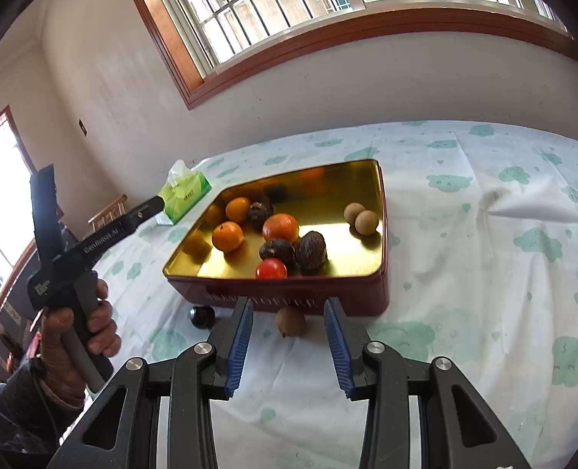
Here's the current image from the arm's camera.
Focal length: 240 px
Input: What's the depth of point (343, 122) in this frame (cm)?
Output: That's 63.0 centimeters.
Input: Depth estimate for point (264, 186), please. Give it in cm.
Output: The camera is 33.6 centimeters from point (264, 186).
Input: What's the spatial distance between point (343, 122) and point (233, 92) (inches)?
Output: Approximately 16.3 inches.
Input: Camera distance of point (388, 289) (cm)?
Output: It's about 18.2 centimeters away.
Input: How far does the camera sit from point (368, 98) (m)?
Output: It's roughly 0.542 meters from the lens.
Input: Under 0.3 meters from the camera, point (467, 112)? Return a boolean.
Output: false
